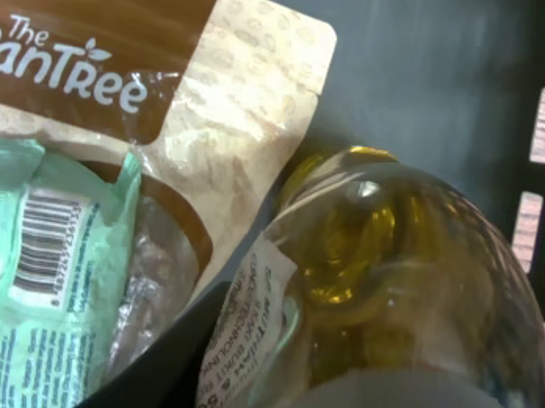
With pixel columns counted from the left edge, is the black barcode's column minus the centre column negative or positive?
negative
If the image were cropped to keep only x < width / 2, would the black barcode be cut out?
no
